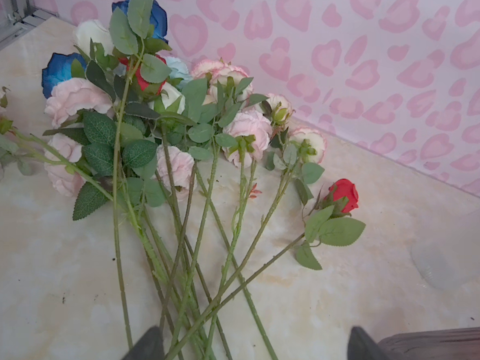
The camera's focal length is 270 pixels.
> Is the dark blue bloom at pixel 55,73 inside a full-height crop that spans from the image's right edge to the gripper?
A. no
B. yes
A. no
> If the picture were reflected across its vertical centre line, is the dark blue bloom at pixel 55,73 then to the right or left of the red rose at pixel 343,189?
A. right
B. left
A. right
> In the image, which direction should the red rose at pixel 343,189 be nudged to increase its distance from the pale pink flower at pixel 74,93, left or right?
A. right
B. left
A. right
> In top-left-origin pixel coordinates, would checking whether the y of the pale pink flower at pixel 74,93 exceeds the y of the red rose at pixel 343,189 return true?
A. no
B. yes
A. no
